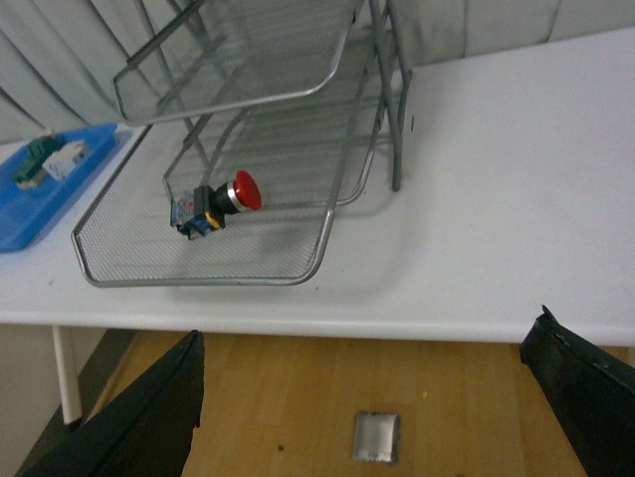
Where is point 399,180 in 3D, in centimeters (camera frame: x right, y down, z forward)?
(9.4, -6.6, 45.5)

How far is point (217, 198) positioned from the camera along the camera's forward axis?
35.0 centimetres

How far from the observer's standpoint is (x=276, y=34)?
0.613 m

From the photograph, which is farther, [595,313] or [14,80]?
[14,80]

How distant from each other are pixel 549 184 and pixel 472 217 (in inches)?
3.37

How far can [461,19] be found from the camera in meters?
0.558

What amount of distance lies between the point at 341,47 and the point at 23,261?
0.567 meters

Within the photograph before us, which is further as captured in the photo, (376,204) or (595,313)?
(376,204)

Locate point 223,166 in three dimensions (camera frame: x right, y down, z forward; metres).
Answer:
(-0.140, -0.106, 0.590)

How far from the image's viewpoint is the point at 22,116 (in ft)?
2.843

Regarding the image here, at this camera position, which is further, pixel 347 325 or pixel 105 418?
pixel 347 325

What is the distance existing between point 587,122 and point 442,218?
0.208m

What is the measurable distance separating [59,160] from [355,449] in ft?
2.925

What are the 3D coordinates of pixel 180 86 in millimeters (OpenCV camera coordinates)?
(-169, -188, 487)

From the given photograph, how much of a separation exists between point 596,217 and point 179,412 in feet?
1.312

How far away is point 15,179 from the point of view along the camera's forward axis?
2.505ft

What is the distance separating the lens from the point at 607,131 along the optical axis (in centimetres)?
42.4

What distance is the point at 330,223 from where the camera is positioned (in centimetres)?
30.5

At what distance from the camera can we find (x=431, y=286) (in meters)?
0.362

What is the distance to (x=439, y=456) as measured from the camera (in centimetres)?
88.4

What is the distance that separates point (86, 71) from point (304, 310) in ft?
2.222

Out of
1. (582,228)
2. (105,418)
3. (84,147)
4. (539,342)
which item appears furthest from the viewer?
(84,147)

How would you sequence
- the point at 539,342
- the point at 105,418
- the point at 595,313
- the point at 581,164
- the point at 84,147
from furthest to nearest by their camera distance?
the point at 84,147
the point at 581,164
the point at 595,313
the point at 539,342
the point at 105,418
